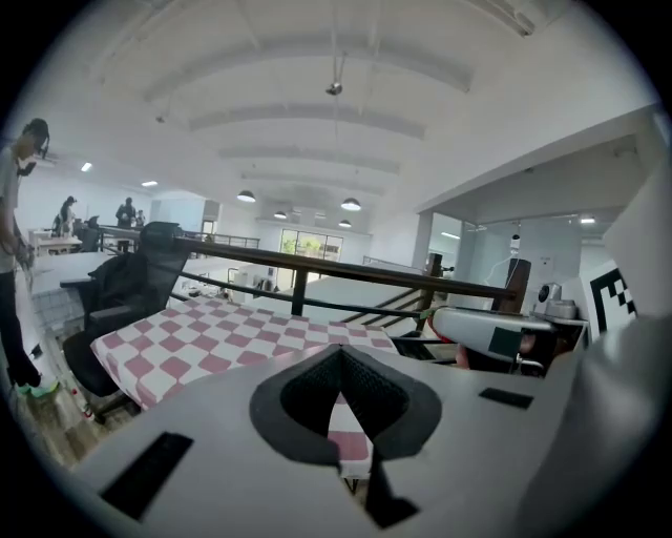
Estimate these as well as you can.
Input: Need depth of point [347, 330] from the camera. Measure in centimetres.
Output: Maybe 67.5 centimetres.
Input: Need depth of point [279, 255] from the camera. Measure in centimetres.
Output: Maybe 74.5 centimetres.
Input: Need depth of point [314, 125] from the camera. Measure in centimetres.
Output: Maybe 242.0 centimetres.
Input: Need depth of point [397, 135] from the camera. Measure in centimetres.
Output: Maybe 240.2 centimetres.
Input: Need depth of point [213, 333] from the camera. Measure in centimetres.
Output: Maybe 42.1 centimetres.
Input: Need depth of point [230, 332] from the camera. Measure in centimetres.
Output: Maybe 45.7 centimetres.
